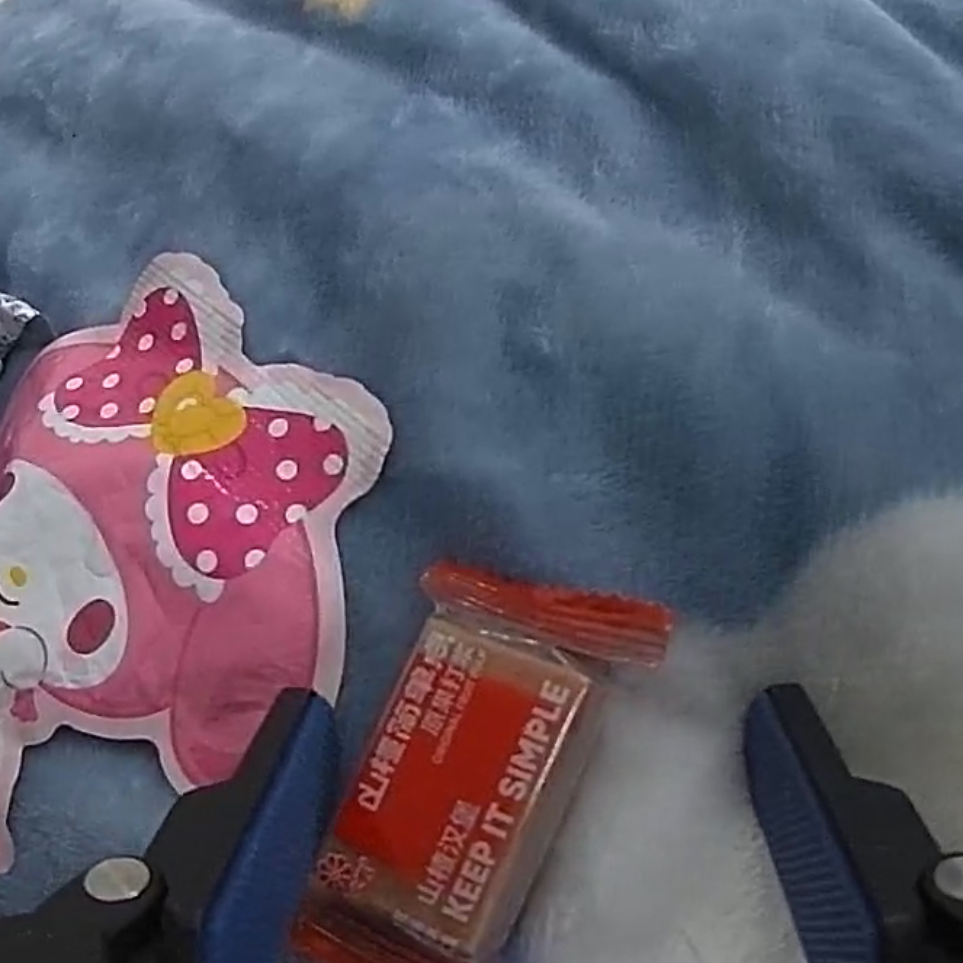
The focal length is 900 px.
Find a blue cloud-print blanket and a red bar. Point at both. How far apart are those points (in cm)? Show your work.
Blue cloud-print blanket: pixel (713, 153), depth ~ 15.2 cm
Red bar: pixel (466, 780), depth ~ 10.4 cm
Gap across the image ~ 10.3 cm
Depth gap = 15.2 - 10.4 = 4.8 cm
Total distance = sqrt(gap across the image**2 + depth gap**2) = sqrt(10.3**2 + 4.8**2) = 11.4 cm
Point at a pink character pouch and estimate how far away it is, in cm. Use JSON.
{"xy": [132, 545], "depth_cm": 13.1}
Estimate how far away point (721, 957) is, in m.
0.097
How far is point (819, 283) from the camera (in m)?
0.136
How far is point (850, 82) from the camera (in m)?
0.153
